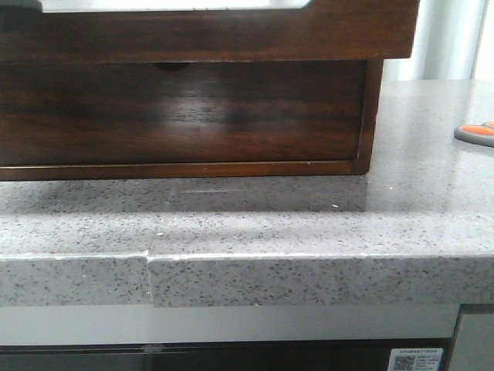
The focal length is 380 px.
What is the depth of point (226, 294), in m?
0.248
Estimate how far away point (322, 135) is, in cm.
33.3
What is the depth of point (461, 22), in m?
0.790
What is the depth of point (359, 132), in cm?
33.3
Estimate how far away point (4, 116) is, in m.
0.323
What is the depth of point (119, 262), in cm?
24.2
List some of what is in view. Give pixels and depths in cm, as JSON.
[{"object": "lower wooden drawer", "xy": [282, 110], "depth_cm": 32.5}, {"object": "dark wooden drawer cabinet", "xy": [59, 120], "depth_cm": 32.6}]
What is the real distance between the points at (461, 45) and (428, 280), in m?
0.735
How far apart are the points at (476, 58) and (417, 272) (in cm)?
76.5
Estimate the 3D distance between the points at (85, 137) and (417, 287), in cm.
28.7
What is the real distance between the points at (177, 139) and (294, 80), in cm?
11.2
